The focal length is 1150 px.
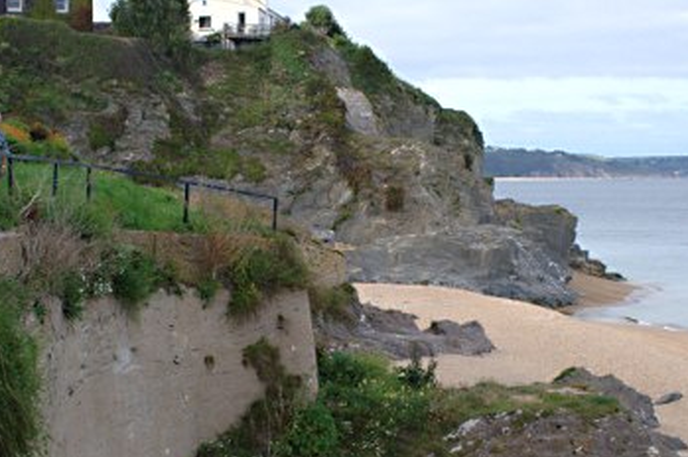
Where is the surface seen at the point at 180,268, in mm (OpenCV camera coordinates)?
(-2183, 539, 15280)

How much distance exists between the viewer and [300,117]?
168 feet

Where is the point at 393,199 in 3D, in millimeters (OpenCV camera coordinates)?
(2068, -1200, 48661)

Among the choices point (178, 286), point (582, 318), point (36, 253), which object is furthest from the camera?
point (582, 318)

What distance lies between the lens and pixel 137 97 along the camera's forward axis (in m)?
49.5

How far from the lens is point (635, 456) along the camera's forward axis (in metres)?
16.6

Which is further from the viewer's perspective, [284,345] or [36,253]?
[284,345]

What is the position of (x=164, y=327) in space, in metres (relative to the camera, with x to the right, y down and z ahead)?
(-2.31, 1.28, 14.75)

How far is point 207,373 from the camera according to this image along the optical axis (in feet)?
51.5

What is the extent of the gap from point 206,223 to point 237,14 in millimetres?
53036

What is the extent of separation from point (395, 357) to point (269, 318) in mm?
8494

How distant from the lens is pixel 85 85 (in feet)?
161

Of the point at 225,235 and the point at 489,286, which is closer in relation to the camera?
the point at 225,235

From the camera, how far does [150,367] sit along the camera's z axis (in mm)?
14432

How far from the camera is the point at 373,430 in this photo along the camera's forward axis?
16874mm

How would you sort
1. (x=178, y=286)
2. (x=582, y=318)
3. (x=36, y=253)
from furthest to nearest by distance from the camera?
1. (x=582, y=318)
2. (x=178, y=286)
3. (x=36, y=253)

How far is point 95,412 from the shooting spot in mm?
13046

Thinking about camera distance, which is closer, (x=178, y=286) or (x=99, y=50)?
(x=178, y=286)

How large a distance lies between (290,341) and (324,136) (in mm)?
33364

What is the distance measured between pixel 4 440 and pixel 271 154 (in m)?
41.6

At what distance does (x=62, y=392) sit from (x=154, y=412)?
2.55 m

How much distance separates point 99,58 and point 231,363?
1444 inches

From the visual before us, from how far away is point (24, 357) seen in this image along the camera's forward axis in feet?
29.4
